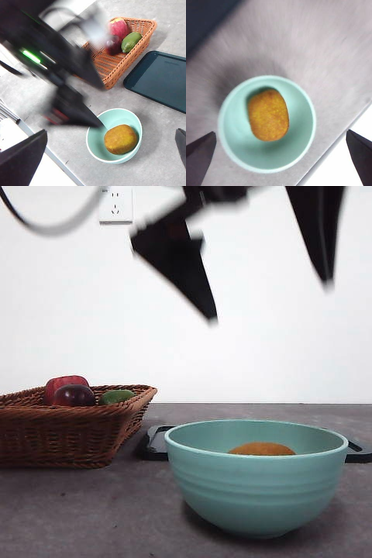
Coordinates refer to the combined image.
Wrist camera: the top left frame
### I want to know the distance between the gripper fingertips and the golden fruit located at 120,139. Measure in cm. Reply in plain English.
Approximately 24.4 cm.

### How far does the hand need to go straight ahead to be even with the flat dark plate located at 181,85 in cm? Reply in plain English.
The flat dark plate located at 181,85: 31.6 cm.

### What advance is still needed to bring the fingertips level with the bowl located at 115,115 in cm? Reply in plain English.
26.6 cm from the fingertips.

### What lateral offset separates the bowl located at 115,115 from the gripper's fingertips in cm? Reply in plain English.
Looks like 1.0 cm to the right.

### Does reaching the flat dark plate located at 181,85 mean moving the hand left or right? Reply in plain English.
Right!

